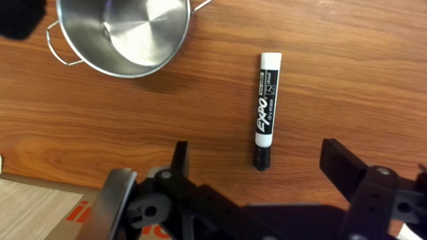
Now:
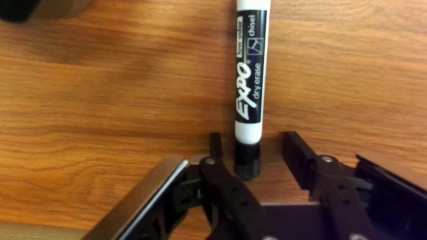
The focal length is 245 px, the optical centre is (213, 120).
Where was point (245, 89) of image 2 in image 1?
[263, 113]
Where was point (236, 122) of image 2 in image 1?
[256, 133]
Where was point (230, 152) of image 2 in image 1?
[251, 152]
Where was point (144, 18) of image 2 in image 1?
[204, 68]
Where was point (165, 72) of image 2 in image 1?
[214, 100]
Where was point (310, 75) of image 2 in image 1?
[304, 106]
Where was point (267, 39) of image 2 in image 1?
[277, 85]
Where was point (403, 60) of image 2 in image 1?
[364, 100]
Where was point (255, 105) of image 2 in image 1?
[269, 123]
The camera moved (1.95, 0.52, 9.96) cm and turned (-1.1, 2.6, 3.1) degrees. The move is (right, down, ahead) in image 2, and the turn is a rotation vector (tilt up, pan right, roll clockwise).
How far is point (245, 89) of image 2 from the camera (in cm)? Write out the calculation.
In image 1: (263, 113)
Lens distortion: small
Without the rotation = (263, 113) rotated by (1.1, -2.6, -3.1) degrees = (251, 106)
Shift in y = 106 - 89 = 17 px
Pixels from centre = 106 - 120 = -14 px
Depth = (focal length * move down - pixels from centre * move ahead) / shift = (245 * 0.52 - (-14) * 9.96) / 17 = (127.4 - (-139.44)) / 17 = 266.84 / 17 = 15.7 cm
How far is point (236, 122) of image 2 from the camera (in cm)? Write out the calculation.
In image 1: (256, 133)
Lens distortion: small
Without the rotation = (256, 133) rotated by (1.1, -2.6, -3.1) degrees = (245, 126)
Shift in x = 245 - 236 = 9 px, too small to triangulate
Depth ≈ 16.5 cm
